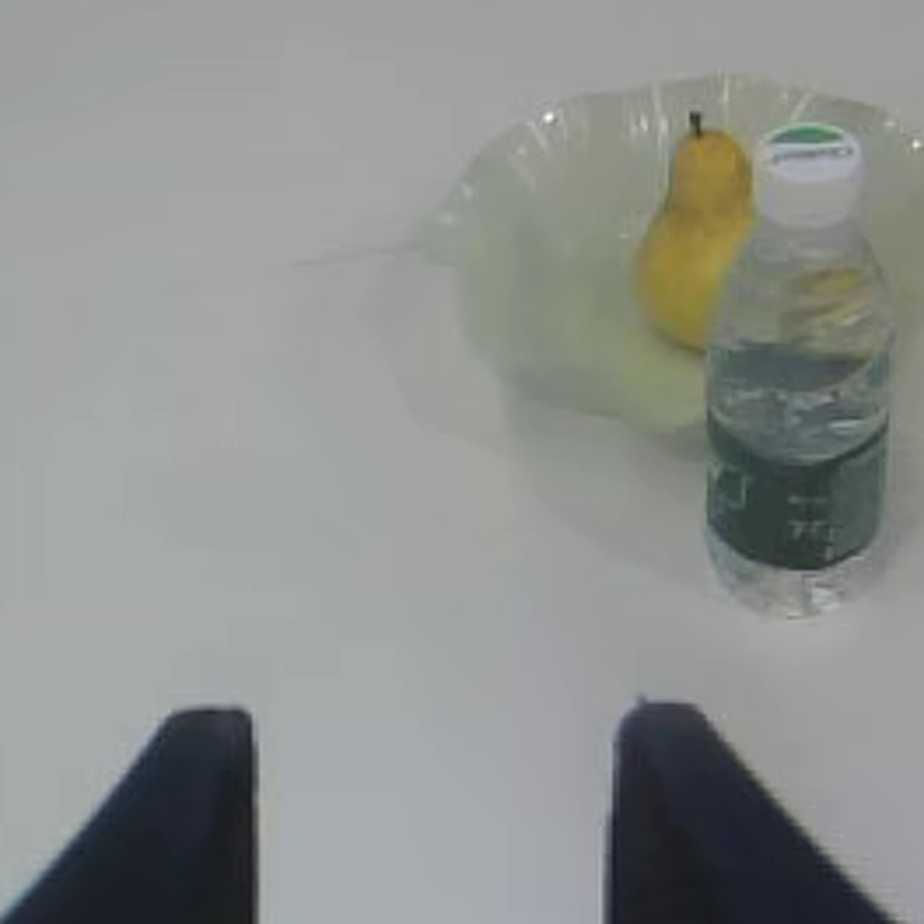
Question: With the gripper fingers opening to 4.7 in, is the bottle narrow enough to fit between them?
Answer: yes

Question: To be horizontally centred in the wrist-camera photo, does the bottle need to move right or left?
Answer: left

